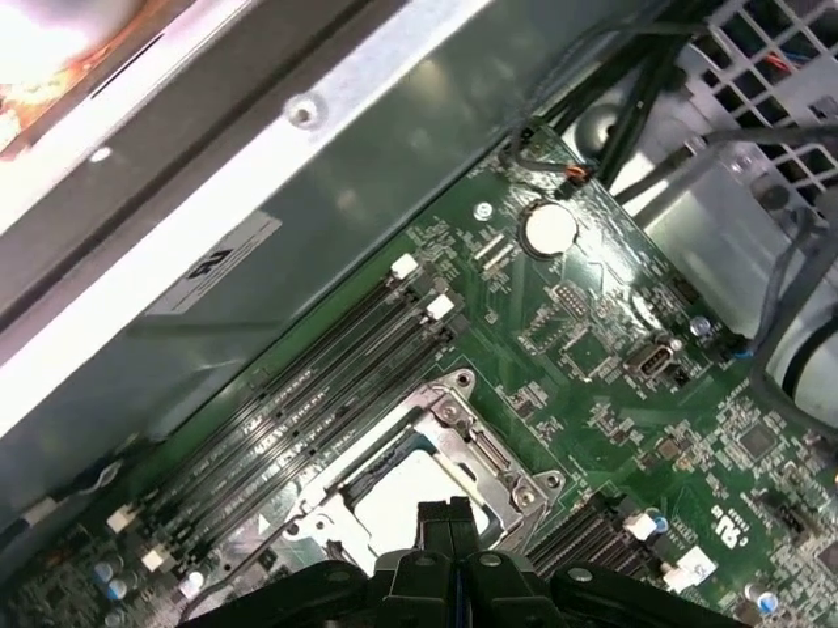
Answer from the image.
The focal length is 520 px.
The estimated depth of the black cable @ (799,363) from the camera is 21.6 centimeters.
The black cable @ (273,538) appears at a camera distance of 21.4 centimeters.
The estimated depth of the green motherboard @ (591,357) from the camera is 21.3 centimeters.
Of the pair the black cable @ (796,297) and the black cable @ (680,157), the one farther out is the black cable @ (680,157).
